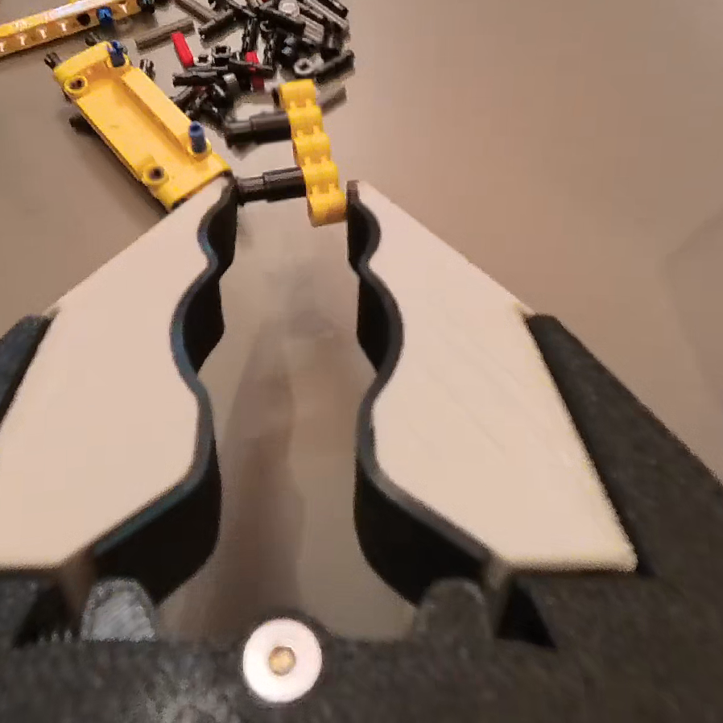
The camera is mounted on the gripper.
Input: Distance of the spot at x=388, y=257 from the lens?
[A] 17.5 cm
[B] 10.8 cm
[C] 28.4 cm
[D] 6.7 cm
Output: B
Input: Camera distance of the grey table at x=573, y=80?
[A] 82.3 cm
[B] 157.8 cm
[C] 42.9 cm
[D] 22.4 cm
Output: D
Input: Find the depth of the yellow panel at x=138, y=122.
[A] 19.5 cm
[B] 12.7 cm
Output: A
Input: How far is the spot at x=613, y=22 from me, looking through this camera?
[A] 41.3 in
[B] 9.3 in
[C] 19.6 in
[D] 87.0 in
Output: B
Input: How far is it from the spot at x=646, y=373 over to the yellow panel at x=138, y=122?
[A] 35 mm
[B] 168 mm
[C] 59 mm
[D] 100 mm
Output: B
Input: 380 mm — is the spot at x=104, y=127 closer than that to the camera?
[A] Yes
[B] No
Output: A
